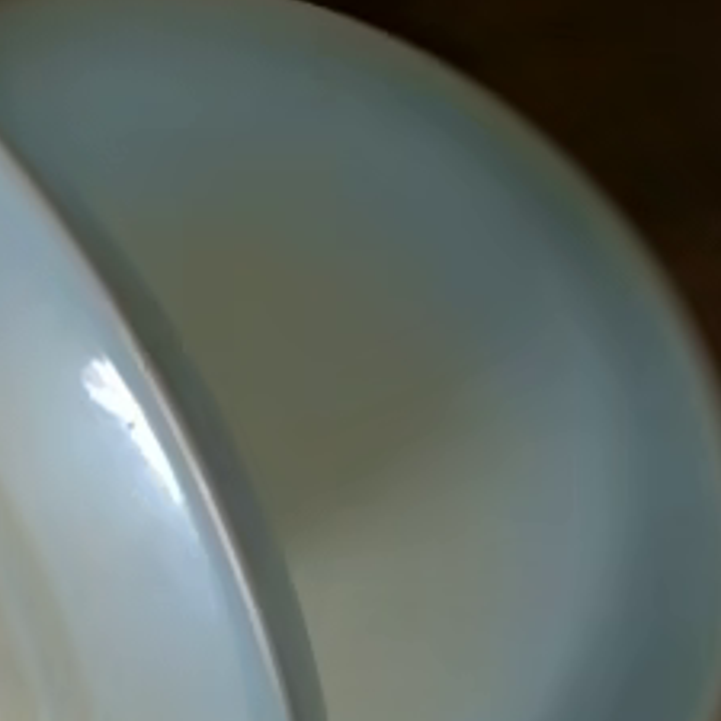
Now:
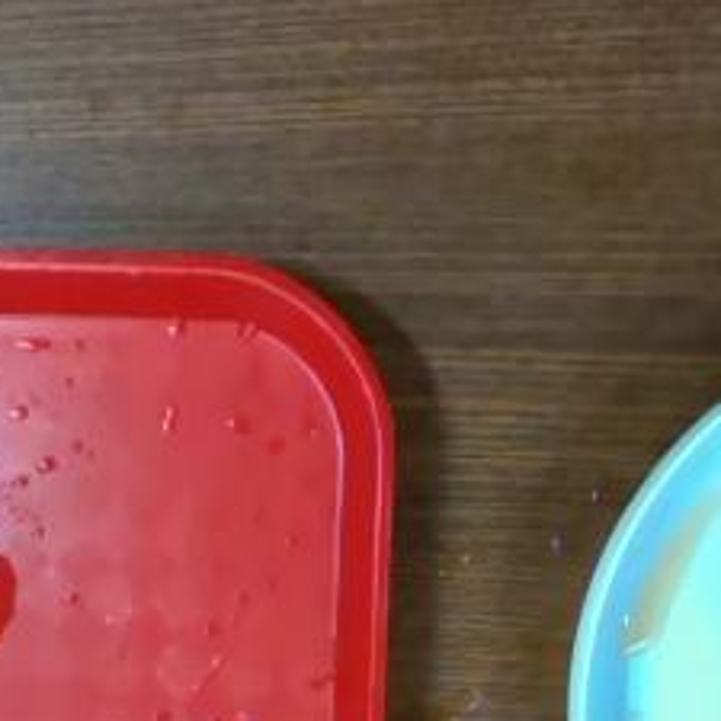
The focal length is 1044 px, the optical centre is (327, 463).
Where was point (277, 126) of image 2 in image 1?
out of view
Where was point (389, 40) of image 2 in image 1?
out of view
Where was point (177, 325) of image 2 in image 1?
out of view
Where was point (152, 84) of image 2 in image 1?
out of view
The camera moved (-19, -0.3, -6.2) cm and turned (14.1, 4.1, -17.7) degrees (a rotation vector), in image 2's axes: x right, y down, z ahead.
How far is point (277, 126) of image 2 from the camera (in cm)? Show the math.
Same point in image 1: out of view, so can't triangulate
Estimated depth: about 26.5 cm
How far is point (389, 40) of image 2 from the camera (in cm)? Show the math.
Same point in image 1: out of view, so can't triangulate
Estimated depth: about 26.1 cm
